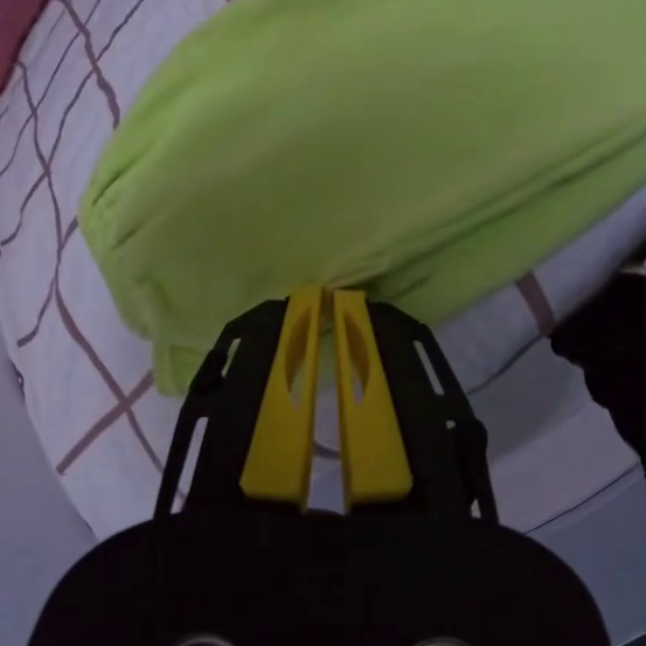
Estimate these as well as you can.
[request] Tell me the distance between the camera and the point at (109, 505).
a: 13.3 inches
b: 26.9 inches
[reply] a
[request] I want to know how far the point at (167, 28) is from the camera.
a: 9.2 inches
b: 4.9 inches
[reply] a
[request] From this vantage point, how far off is the point at (78, 120)?
a: 23.7 inches
b: 12.0 inches
[reply] b
[request] So how far away from us is the point at (54, 505) in this picture?
a: 31.1 inches
b: 20.8 inches
c: 9.3 inches
d: 13.9 inches
[reply] d
[request] Find the depth of the point at (66, 452).
a: 13.6 inches
b: 9.7 inches
[reply] a
[request] For this image, determine the depth of the point at (132, 432).
a: 22.2 inches
b: 39.8 inches
c: 7.0 inches
d: 12.4 inches
[reply] d
